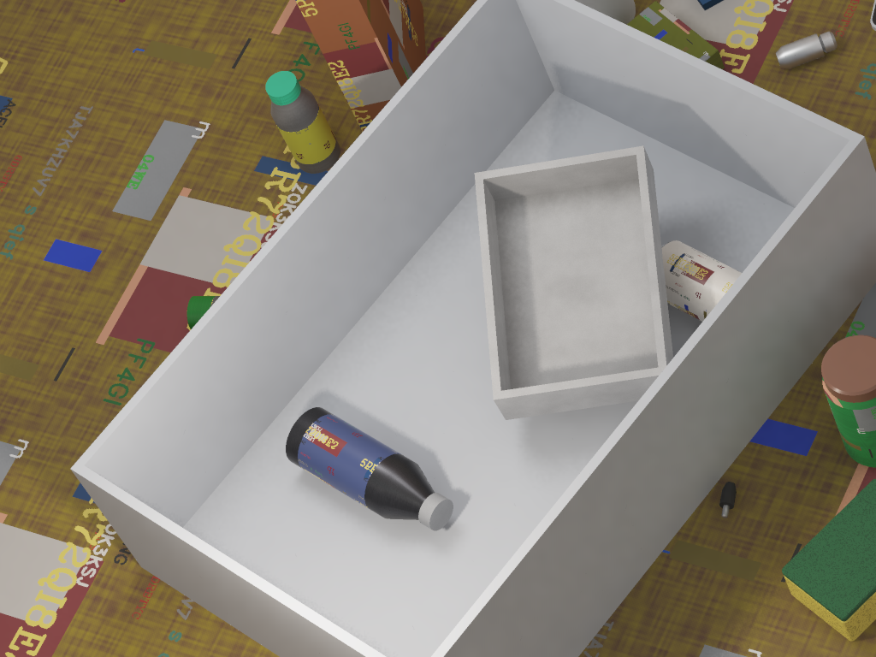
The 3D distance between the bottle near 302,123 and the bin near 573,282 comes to 33 centimetres.
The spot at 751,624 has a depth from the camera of 280 centimetres.
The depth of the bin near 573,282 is 297 centimetres.
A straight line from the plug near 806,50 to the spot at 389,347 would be 46 centimetres long.
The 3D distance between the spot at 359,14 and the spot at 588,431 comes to 42 centimetres.
